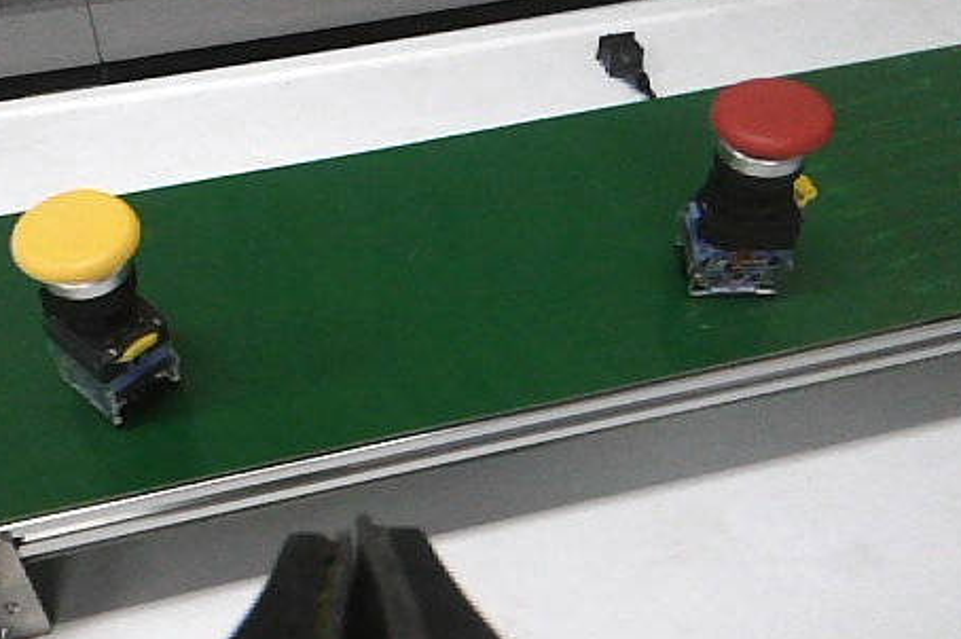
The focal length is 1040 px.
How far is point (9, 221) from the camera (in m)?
0.424
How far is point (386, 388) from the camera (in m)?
0.365
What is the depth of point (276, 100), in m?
0.583
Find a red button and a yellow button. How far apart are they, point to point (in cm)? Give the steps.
Red button: at (777, 121), depth ≈ 34.5 cm
Yellow button: at (81, 233), depth ≈ 31.8 cm
Offset in the image plane ≈ 22.7 cm
Depth offset = 34.5 − 31.8 = 2.7 cm
Distance = √(offset in the image plane² + depth offset²) = √(22.7² + 2.7²) = 22.9 cm
